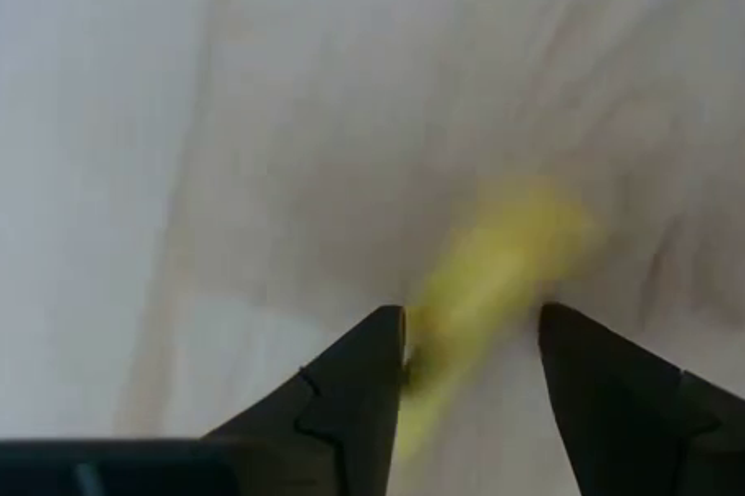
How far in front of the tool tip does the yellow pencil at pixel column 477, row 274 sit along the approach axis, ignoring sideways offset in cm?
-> 0.7 cm
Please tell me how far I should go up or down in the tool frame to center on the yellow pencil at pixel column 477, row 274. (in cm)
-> Up: 1.0 cm
